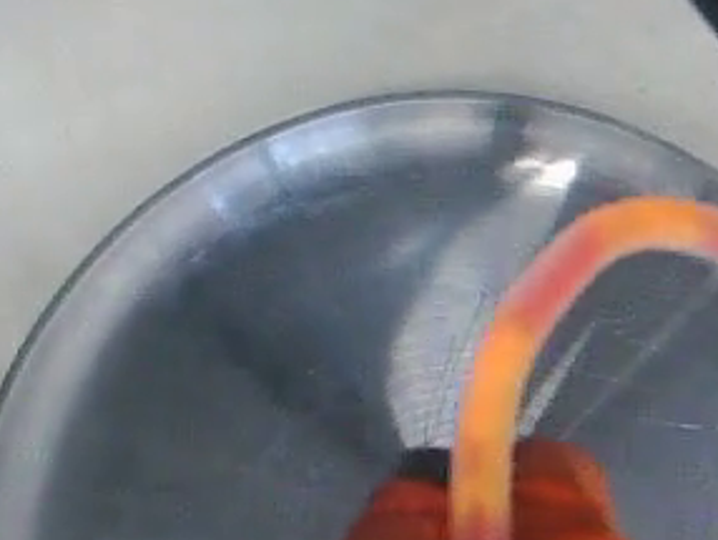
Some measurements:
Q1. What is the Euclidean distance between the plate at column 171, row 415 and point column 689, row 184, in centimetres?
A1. 16 centimetres

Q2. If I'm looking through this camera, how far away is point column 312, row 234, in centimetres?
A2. 36 centimetres

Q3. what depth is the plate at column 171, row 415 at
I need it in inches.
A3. 14 inches

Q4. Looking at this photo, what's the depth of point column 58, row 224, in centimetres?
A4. 37 centimetres

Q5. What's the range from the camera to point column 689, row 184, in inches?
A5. 14 inches

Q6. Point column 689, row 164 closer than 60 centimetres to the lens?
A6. yes

